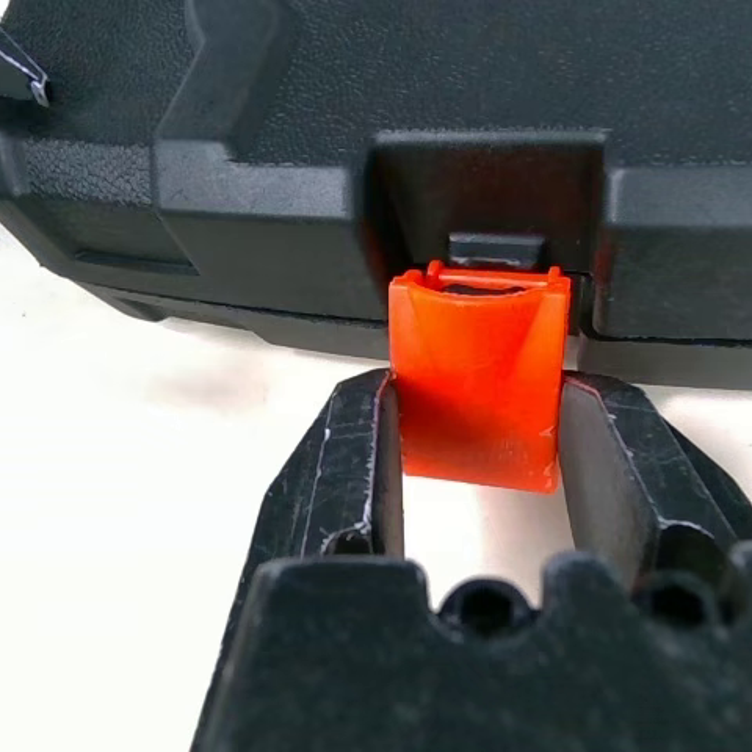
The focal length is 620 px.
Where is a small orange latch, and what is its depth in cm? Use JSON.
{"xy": [478, 337], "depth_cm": 9.9}
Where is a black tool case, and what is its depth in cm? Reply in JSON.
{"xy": [238, 163], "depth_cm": 10.1}
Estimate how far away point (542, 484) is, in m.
0.11
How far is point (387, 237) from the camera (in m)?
0.10
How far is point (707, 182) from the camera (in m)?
0.08
